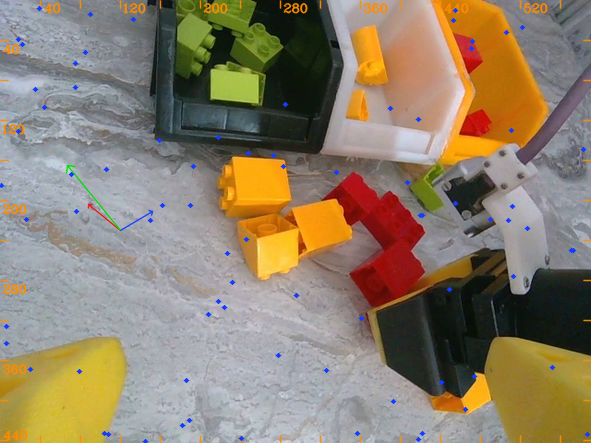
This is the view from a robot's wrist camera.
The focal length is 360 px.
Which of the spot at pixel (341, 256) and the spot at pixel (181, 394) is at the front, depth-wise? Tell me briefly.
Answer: Should be the spot at pixel (181, 394).
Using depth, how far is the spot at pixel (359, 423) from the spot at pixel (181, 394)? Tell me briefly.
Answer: Just about 120 millimeters.
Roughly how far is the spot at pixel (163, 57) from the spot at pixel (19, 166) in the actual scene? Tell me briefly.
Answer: Around 108 millimeters.
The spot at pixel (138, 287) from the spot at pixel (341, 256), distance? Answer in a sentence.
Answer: The distance is about 147 millimeters.
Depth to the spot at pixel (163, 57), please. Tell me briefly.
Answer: Roughly 207 millimeters from the viewpoint.
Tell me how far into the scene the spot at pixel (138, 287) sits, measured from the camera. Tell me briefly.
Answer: 218 millimeters, roughly.
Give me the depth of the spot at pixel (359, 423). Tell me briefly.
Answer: Looks like 243 millimeters.
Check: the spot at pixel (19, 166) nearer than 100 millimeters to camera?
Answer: no
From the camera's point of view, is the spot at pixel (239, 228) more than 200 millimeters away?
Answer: yes
